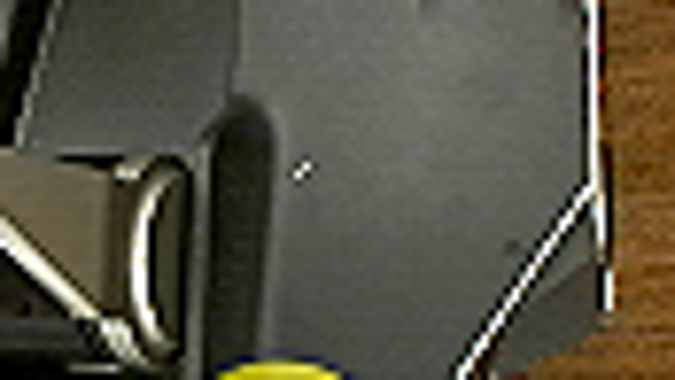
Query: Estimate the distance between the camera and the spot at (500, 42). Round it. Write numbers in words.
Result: Forty-four centimetres.
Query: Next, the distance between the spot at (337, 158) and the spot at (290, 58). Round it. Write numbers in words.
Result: Eight centimetres.
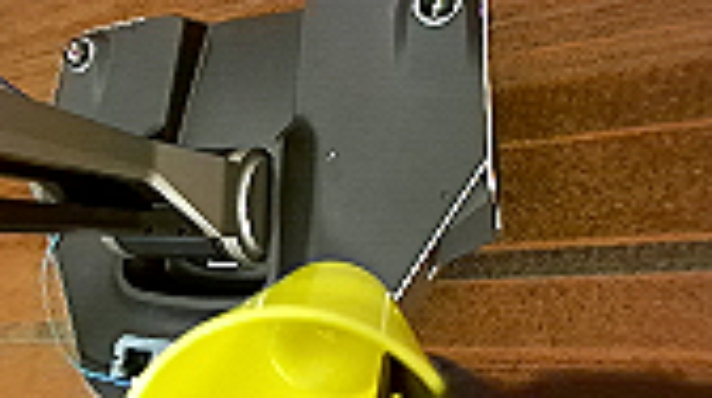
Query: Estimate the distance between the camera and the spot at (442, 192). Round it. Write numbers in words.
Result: Forty centimetres.
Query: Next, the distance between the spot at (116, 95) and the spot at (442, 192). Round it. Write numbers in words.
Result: Forty-nine centimetres.
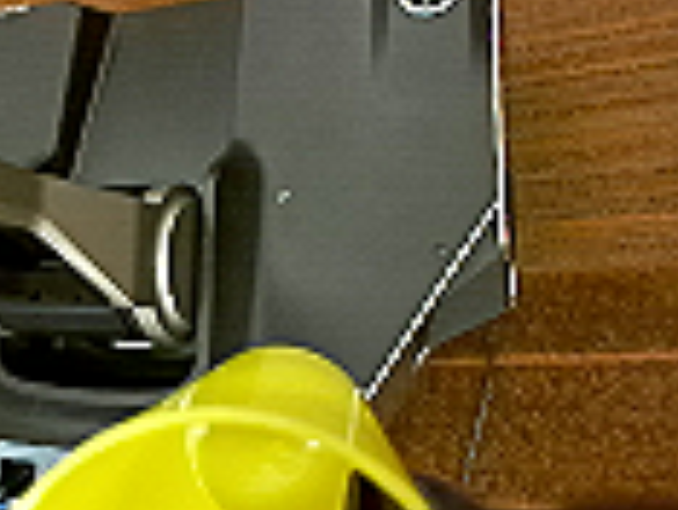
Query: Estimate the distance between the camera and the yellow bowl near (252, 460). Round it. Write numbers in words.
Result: Fourteen centimetres.
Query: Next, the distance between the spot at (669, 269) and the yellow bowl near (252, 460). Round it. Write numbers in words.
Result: Sixty-five centimetres.
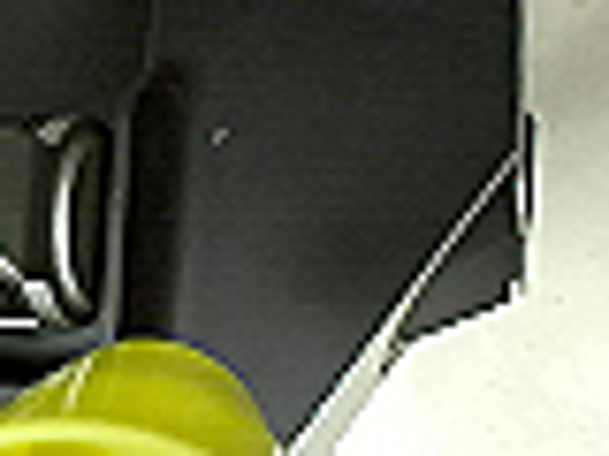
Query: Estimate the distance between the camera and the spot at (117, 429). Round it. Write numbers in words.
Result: Twelve centimetres.
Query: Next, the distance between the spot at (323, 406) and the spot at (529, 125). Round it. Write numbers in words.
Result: Twenty centimetres.
